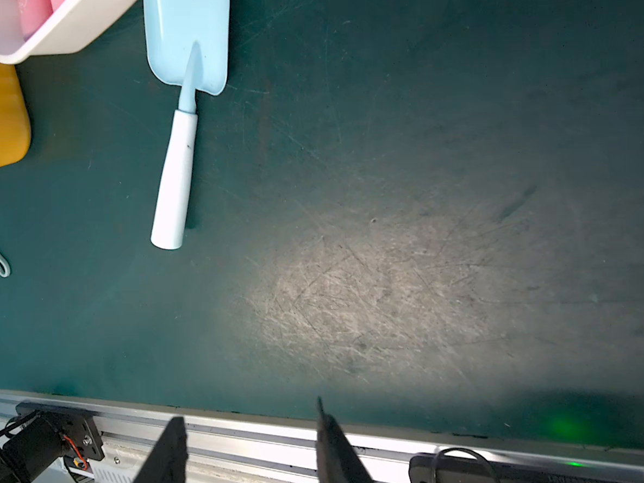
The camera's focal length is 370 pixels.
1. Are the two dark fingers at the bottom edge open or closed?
open
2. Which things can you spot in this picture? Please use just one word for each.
Shovel, container, table, rail, gripper, cables
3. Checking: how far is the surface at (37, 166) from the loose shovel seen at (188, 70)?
Best guess: 23 cm.
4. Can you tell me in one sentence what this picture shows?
A light blue shovel with a white handle lies on a scratched dark green surface, with part of a white container and a yellow object at the left and a metal rail and dark gripper fingers along the bottom.
